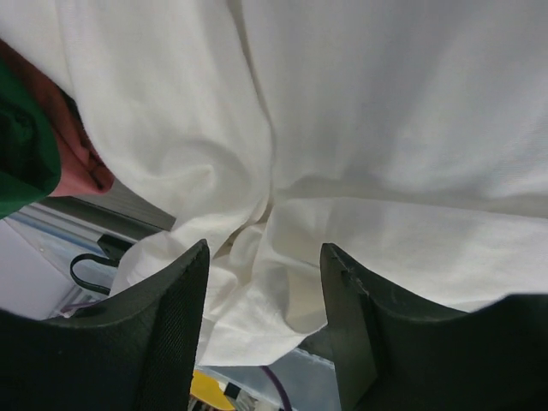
Operator: What is the depth gap between the gripper fingertips and the white cloth at (x=378, y=128), along the approach direction only? Tell me briefly.
Robot: The white cloth at (x=378, y=128): 2.1 cm.
Operator: Give the along-axis distance from the fingertip plane to the reddish cloth at (x=84, y=175). Tell me briefly.
Robot: Still 6.0 cm.
Operator: Sideways adjustment for the reddish cloth at (x=84, y=175)? Tell me briefly.
Robot: Maybe 10.9 cm left.
Operator: How should I move, left or right, to get my gripper in line with the white cloth at (x=378, y=128)? Tell me briefly.
Robot: right
